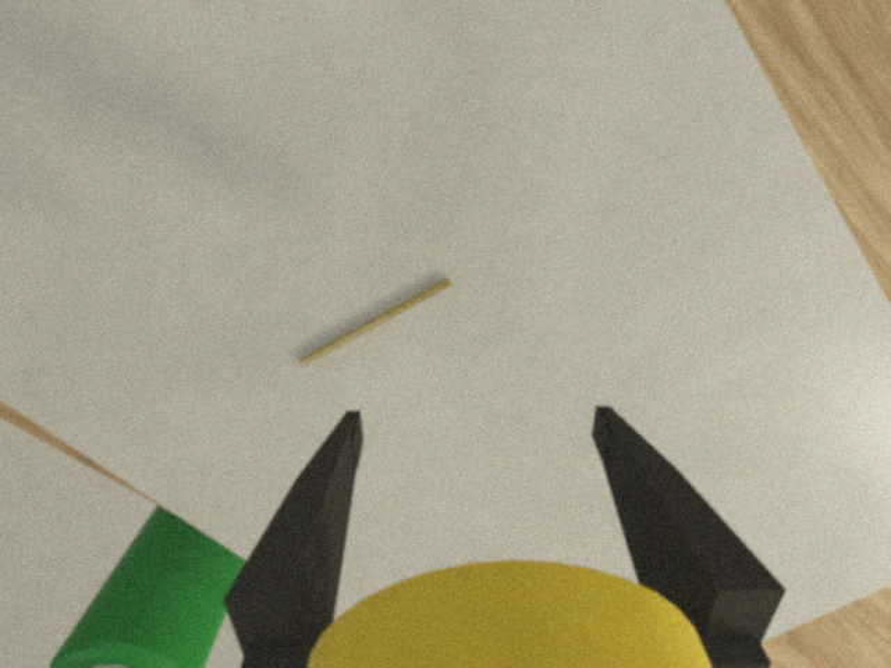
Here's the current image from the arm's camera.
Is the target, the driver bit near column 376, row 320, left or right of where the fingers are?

left

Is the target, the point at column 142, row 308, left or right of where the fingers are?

left

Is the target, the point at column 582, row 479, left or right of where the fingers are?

right

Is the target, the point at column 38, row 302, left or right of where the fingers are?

left

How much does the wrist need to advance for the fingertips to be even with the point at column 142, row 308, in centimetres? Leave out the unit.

6.7

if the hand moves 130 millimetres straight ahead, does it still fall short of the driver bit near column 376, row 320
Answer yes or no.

No

